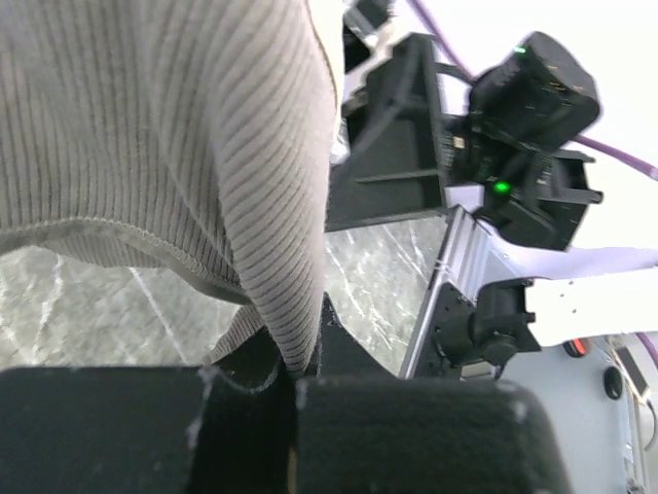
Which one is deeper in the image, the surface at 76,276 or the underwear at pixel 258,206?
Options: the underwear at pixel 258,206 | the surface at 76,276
the surface at 76,276
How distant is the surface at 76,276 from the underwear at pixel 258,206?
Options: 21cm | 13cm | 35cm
35cm
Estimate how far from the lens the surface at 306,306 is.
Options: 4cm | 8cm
8cm
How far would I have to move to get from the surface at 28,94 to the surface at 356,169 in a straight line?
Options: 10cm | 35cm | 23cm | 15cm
15cm
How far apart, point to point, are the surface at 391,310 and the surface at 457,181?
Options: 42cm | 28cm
28cm
